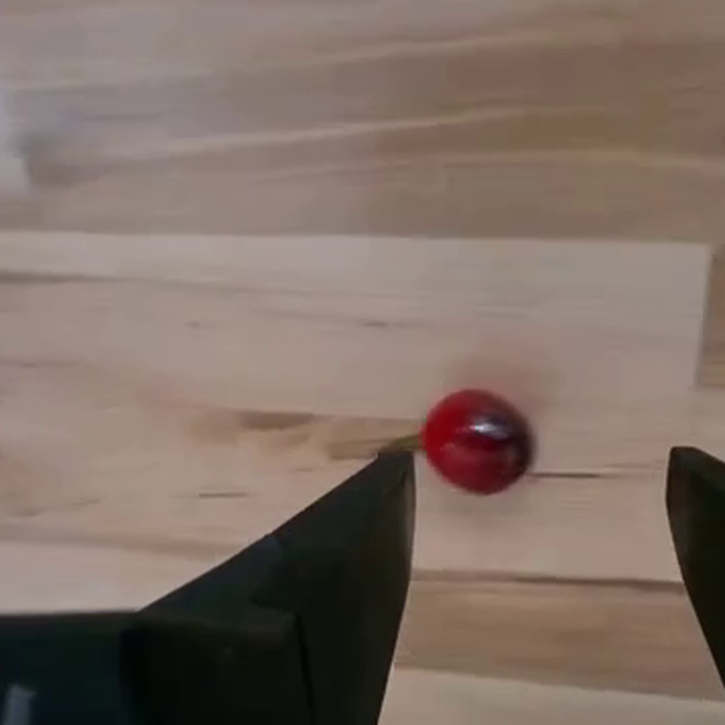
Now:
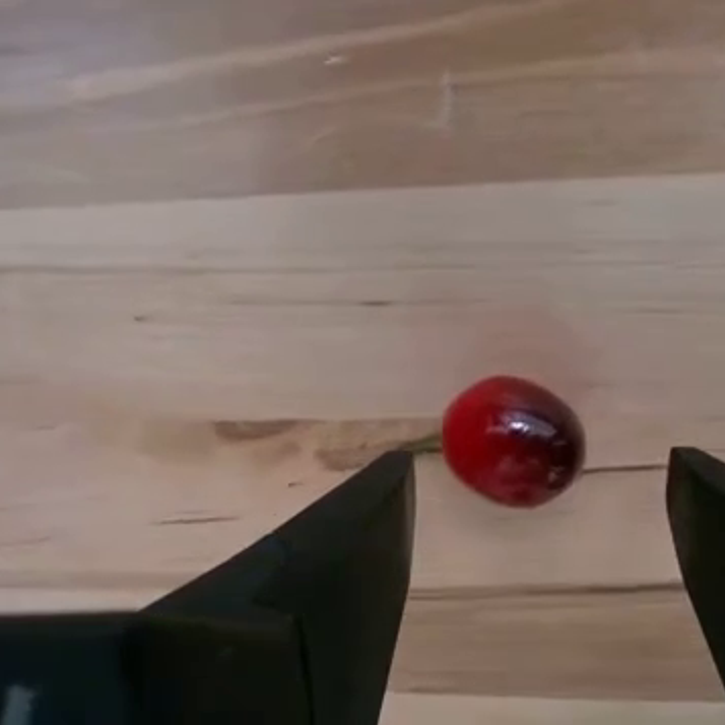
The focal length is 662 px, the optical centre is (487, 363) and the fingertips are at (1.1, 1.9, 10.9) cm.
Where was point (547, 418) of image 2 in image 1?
[508, 427]
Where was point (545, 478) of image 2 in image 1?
[505, 476]
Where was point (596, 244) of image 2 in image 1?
[552, 290]
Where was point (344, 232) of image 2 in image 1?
[358, 268]
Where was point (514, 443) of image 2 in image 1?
[482, 445]
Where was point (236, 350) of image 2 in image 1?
[266, 354]
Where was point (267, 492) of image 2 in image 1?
[278, 475]
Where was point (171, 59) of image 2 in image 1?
[251, 131]
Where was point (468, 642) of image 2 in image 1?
[444, 621]
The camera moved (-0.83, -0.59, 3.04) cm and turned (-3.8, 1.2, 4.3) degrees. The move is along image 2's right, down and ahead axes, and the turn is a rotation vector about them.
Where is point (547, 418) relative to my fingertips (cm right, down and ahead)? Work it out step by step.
Match in image 1: (508, 427)
Lens distortion: small
Corrected for the turn = (508, 427) rotated by (3.8, -1.2, -4.3) degrees = (497, 382)
Shift in x = 497 - 547 = -50 px
Pixels from centre = 497 - 487 = 10 px
Depth = (focal length * move right - pixels from centre * move ahead) / shift = (662 * (-0.83) - 10 * 3.04) / (-50) = (-549.46 - 30.4) / (-50) = -579.86 / (-50) = 11.6 cm
Right of the camera = (x - centre x) * depth / focal length = (547 - 487) * 11.6 / 662 = 1.1 cm
Down from the camera = (y - centre y) * depth / focal length = (418 - 363) * 11.6 / 662 = 1.0 cm
From the fingertips = (right, down, depth) - fingertips = (1.1, 1.0, 11.6) - (1.1, 1.9, 10.9) = (0.0, -0.9, 0.7) cm
Would the fingertips close on that exact spot? maybe
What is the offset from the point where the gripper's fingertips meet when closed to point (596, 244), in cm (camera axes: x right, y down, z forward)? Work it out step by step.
Match in image 1: (552, 290)
Lens distortion: small
Corrected for the turn = (552, 290) rotated by (3.8, -1.2, -4.3) degrees = (531, 241)
Shift in x = 531 - 596 = -65 px
Pixels from centre = 531 - 487 = 44 px
Depth = (focal length * move right - pixels from centre * move ahead) / shift = (662 * (-0.83) - 44 * 3.04) / (-65) = (-549.46 - 133.76) / (-65) = -683.22 / (-65) = 10.5 cm
Right of the camera = (x - centre x) * depth / focal length = (596 - 487) * 10.5 / 662 = 1.7 cm
Down from the camera = (y - centre y) * depth / focal length = (244 - 363) * 10.5 / 662 = -1.9 cm
From the fingertips = (right, down, depth) - fingertips = (1.7, -1.9, 10.5) - (1.1, 1.9, 10.9) = (0.6, -3.8, -0.4) cm
Would the fingertips close on that exact spot? no
